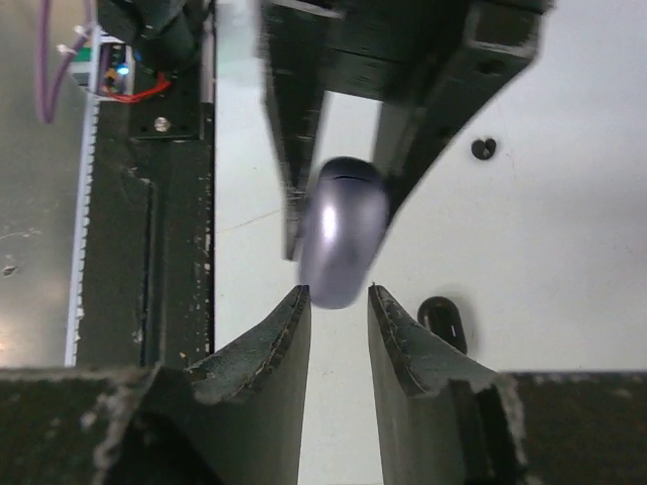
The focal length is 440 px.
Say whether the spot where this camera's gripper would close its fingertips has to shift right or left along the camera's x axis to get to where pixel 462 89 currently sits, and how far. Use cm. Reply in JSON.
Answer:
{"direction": "right", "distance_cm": 3.6}

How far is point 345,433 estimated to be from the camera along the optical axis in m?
0.39

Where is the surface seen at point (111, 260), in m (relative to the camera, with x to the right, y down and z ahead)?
(-0.201, 0.017, 0.419)

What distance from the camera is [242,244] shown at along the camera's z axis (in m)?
0.43

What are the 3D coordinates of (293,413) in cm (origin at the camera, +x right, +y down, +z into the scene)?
(-0.7, 3.8, 9.7)

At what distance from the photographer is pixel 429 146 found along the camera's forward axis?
0.495 feet

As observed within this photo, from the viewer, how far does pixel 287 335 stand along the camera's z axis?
9.7 cm

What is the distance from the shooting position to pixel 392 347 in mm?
90

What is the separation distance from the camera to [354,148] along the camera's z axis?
1.482 ft

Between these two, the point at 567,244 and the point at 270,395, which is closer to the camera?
the point at 270,395

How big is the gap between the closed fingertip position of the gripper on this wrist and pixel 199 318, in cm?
29.2

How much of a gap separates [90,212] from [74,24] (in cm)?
22.3

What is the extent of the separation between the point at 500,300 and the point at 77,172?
438 millimetres

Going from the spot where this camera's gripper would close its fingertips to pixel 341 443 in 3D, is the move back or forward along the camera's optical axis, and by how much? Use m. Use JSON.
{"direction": "forward", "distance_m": 0.237}

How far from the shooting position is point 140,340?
1.319 feet

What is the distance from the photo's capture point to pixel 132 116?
45.2 cm

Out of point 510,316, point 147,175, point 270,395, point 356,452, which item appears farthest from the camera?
point 147,175

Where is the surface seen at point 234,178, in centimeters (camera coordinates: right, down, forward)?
(-9.0, -6.5, 44.4)

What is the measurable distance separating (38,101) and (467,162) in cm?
44.9

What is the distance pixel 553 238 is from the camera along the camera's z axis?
1.414 ft

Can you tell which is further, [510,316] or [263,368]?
[510,316]

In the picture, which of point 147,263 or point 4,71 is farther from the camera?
point 4,71

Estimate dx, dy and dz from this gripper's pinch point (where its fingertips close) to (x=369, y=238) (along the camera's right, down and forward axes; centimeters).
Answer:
(1.2, -1.9, 1.0)

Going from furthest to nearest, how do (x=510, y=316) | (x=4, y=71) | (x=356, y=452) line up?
(x=4, y=71), (x=510, y=316), (x=356, y=452)

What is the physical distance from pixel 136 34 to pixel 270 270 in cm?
24.0

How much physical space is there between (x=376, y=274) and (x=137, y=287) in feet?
0.74
